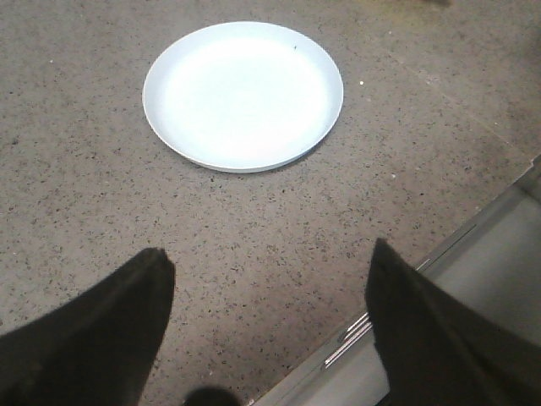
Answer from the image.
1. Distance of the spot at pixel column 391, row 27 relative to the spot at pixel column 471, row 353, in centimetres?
44.8 centimetres
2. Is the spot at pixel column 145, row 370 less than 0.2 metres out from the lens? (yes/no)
yes
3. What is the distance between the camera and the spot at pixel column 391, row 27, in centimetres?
45.9 centimetres
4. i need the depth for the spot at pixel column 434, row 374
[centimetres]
8.1 centimetres
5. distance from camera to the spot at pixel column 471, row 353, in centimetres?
7.1 centimetres
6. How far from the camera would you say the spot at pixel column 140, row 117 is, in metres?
0.390 metres
